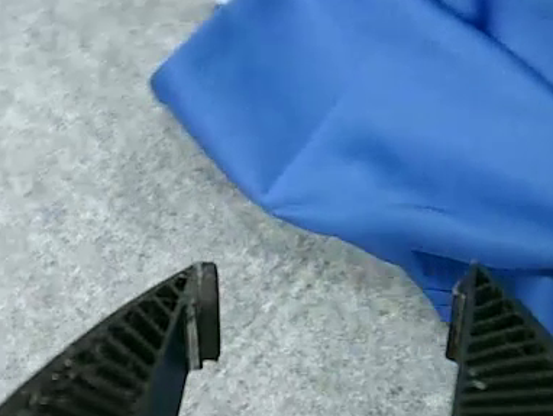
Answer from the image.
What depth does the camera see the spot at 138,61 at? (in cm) Roughly 22.3 cm from the viewpoint.
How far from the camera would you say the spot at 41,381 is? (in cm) Around 9.5 cm.
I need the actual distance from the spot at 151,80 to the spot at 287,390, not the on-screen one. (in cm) Close to 11.9 cm.
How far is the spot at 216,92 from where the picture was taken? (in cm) About 20.6 cm.
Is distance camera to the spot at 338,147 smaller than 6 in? no
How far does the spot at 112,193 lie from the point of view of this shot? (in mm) Approximately 232 mm.
